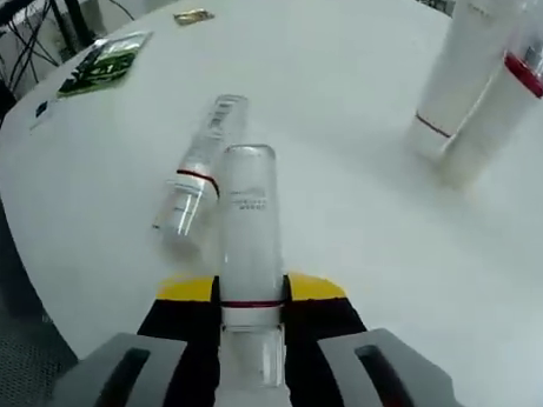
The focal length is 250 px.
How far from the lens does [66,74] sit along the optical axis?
245 millimetres

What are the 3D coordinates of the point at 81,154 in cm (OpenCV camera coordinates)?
(-17.8, -4.0, 18.1)

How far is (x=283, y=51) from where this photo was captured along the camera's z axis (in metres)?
0.27

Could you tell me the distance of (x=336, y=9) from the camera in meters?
0.37

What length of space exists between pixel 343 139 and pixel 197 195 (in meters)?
0.13

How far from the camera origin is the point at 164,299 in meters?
0.08

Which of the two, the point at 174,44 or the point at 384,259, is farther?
the point at 174,44

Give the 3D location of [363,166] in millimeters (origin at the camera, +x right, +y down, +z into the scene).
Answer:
(75, -28, 192)

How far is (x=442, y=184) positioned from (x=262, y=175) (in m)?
0.17

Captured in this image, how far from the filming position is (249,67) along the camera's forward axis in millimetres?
246

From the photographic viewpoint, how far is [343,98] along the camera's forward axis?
0.23 meters

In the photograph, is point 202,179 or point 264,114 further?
point 264,114

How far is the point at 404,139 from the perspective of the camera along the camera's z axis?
0.687 feet

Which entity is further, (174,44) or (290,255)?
(174,44)

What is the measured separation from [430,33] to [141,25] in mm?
612

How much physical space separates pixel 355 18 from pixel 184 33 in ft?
1.04

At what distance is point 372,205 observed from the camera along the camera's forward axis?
0.18 m

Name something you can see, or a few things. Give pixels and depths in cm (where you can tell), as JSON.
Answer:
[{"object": "clear bottle", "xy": [250, 219]}, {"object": "white table", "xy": [368, 231], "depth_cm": 16.6}]
